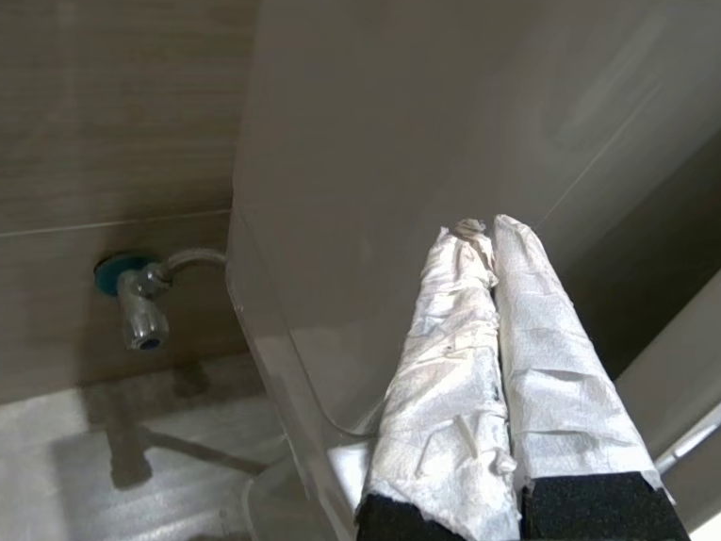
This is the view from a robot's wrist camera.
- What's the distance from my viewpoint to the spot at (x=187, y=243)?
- Around 53.2cm.
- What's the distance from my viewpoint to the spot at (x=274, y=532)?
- Around 60.7cm.
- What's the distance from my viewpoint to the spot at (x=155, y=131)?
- Around 42.2cm.
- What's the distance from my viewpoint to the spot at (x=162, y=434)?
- Around 67.4cm.
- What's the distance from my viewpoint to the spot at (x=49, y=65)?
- Around 35.8cm.
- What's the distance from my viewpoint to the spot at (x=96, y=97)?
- Around 38.5cm.
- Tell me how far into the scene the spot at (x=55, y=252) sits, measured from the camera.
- Around 48.7cm.
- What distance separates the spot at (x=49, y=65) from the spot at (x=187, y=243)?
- Around 19.9cm.
